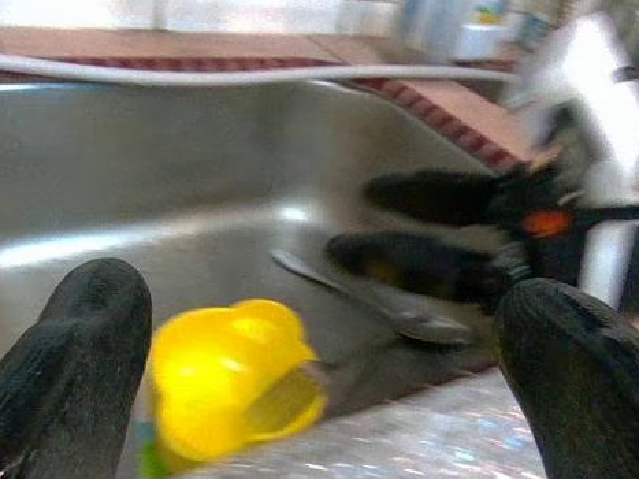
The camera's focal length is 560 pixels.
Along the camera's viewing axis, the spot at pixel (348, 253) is 0.253 m out.
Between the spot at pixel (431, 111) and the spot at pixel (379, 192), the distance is 0.172 m.
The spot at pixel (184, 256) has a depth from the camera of 0.466 m.
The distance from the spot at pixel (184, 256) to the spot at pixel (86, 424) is 0.406 m.
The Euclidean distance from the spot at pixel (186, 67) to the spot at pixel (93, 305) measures 0.372 m.
